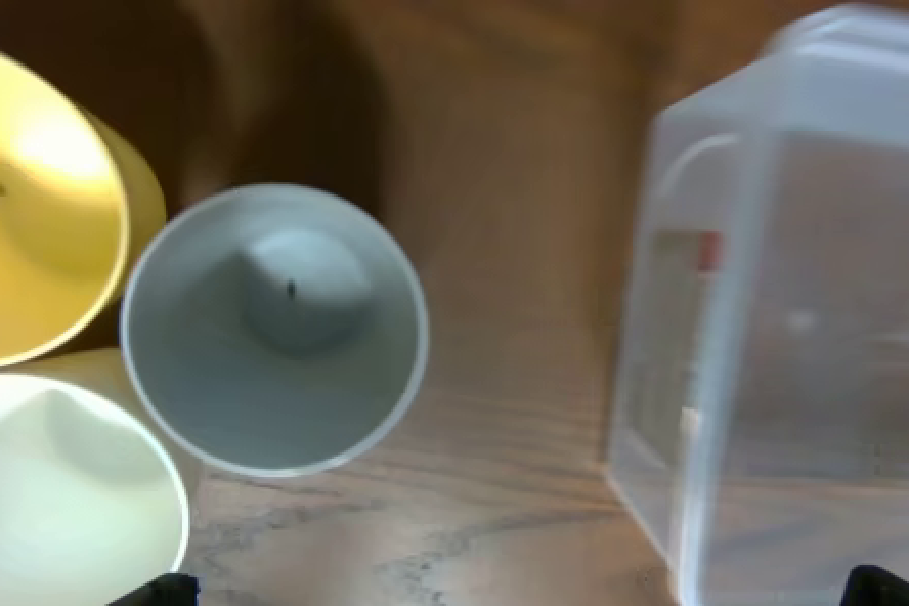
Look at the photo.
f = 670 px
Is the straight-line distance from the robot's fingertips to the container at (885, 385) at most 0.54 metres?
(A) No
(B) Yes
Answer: B
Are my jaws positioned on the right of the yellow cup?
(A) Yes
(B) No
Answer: A
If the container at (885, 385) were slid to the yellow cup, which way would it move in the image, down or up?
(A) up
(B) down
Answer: A
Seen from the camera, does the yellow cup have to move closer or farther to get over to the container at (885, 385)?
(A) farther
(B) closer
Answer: A
